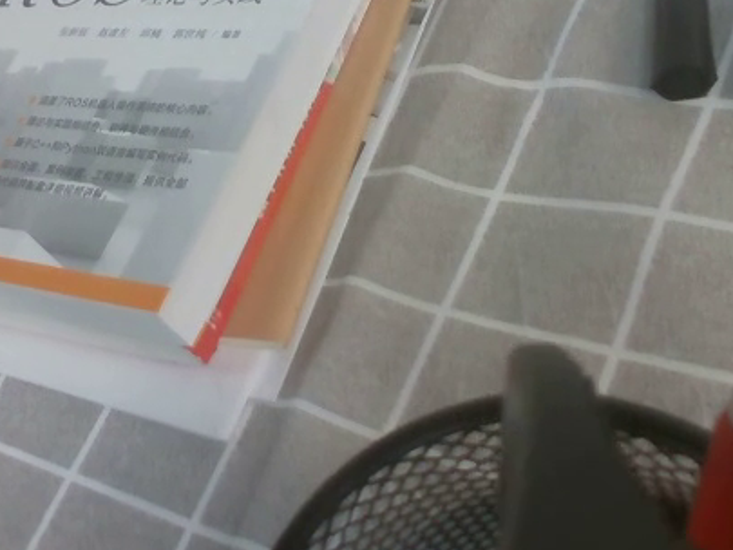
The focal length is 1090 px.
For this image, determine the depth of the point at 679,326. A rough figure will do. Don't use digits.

Twenty-seven centimetres

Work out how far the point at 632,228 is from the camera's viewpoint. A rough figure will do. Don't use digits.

Twenty-nine centimetres

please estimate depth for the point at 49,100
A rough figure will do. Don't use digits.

Thirty-four centimetres

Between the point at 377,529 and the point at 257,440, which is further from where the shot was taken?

The point at 257,440

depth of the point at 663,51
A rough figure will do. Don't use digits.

Thirty centimetres

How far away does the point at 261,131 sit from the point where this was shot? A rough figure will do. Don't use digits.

Thirty centimetres

